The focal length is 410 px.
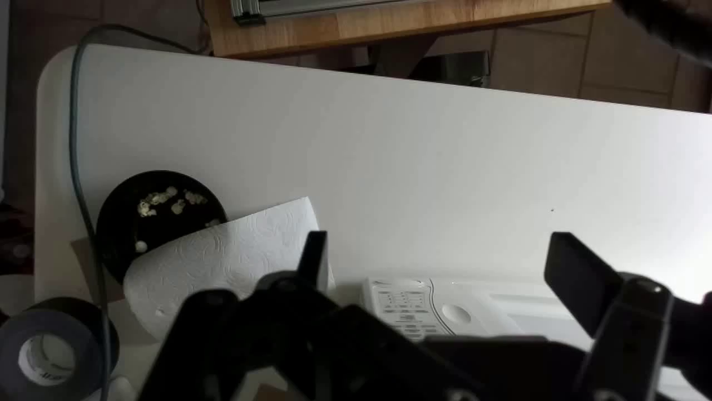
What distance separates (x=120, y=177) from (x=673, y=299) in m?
0.668

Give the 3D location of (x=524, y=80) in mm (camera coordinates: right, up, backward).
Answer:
(639, 469, -1572)

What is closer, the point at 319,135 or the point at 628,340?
the point at 628,340

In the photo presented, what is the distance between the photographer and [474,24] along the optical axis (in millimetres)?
630

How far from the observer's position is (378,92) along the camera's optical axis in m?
0.614

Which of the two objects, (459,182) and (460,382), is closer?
(460,382)

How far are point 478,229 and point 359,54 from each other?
0.986 m

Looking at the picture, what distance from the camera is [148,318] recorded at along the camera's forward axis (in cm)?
57.0

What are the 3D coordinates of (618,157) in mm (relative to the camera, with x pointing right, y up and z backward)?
(412, 70, -649)

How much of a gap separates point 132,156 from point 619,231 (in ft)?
2.529

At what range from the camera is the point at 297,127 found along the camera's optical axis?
2.014 ft

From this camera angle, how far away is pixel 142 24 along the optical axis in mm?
1454

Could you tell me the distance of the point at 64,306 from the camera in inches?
23.14

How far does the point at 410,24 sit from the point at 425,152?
197mm

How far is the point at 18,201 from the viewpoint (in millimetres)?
1504

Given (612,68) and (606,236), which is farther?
(612,68)

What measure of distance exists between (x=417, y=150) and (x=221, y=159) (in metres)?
0.298

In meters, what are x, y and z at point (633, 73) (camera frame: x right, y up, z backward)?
(1.061, 0.497, -1.579)

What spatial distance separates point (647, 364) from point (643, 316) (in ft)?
0.063

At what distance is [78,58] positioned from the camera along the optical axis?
0.557 m

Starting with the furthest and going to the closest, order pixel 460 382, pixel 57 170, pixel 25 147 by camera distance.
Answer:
pixel 25 147 > pixel 57 170 > pixel 460 382

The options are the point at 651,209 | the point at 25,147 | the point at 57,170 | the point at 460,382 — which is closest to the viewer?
the point at 460,382

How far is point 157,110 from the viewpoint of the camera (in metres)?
0.598
